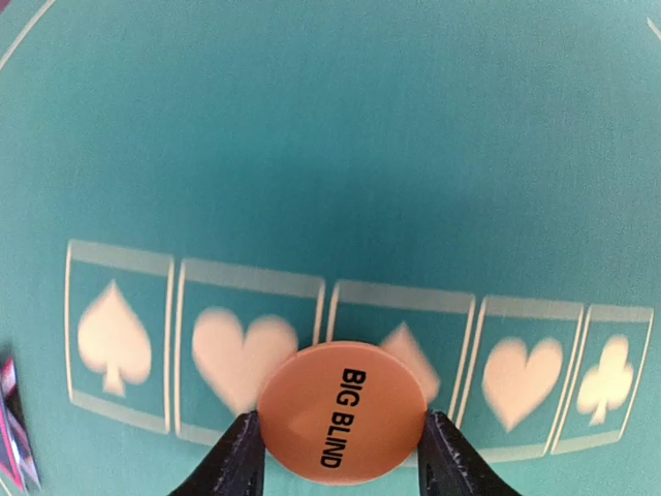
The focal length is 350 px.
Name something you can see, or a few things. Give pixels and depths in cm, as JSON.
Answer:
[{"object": "orange disc", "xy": [341, 413], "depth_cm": 8.9}]

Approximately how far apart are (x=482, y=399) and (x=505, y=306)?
3.1 cm

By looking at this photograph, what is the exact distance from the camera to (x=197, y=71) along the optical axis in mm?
97

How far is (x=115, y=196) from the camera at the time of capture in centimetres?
9.6

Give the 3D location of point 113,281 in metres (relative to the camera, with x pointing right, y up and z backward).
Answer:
(-0.071, -0.011, -0.096)

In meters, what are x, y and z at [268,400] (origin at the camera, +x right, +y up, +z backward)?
(-0.019, -0.043, -0.089)

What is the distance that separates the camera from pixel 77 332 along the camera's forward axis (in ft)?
0.313

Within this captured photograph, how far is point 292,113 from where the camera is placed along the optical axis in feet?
0.321

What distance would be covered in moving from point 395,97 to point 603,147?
0.274 feet

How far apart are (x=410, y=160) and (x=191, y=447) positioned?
116 millimetres

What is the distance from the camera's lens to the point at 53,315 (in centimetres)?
9.5

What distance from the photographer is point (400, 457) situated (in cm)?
9.0

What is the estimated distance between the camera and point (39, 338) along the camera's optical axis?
0.095 m

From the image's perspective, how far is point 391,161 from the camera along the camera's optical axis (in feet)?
0.324
